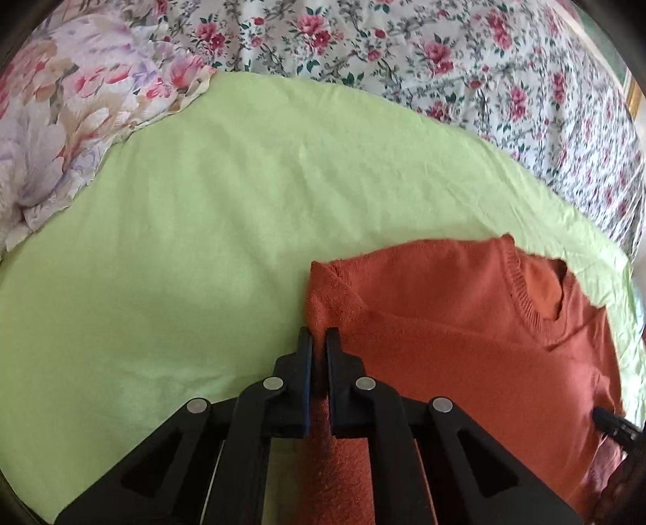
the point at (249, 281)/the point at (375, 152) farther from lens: point at (375, 152)
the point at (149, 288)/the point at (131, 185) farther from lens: point at (131, 185)
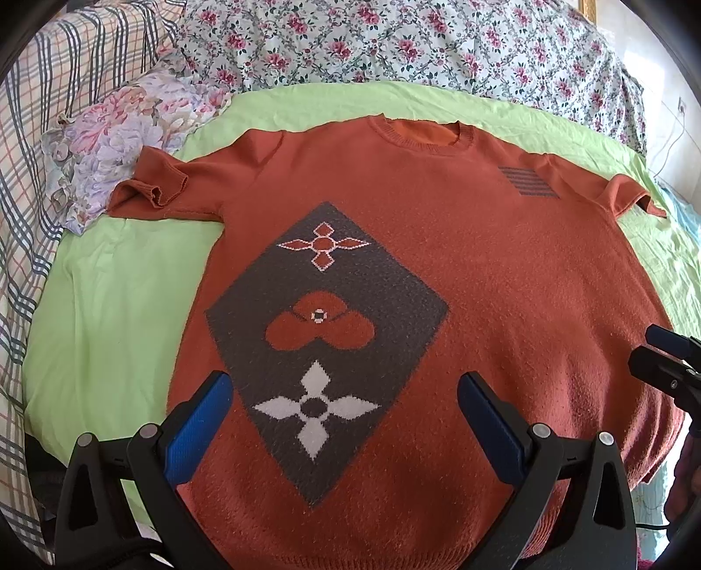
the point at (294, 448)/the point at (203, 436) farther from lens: point at (294, 448)
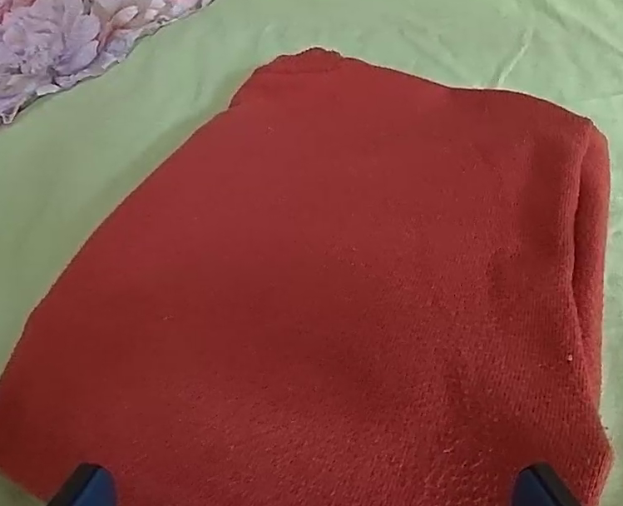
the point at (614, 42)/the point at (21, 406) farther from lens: point at (614, 42)
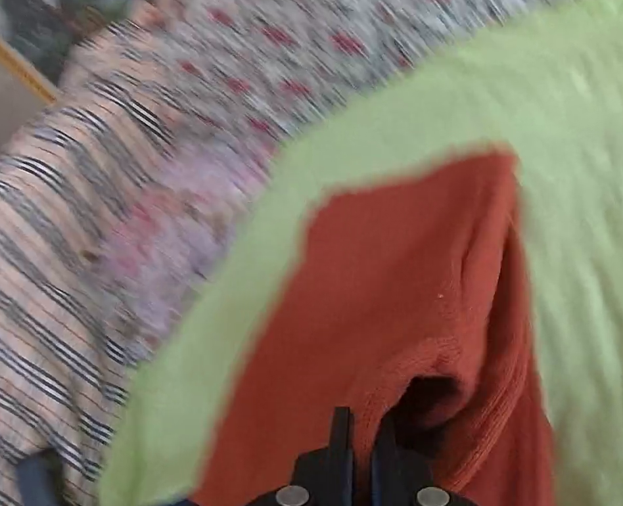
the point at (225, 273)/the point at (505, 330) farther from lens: point at (225, 273)
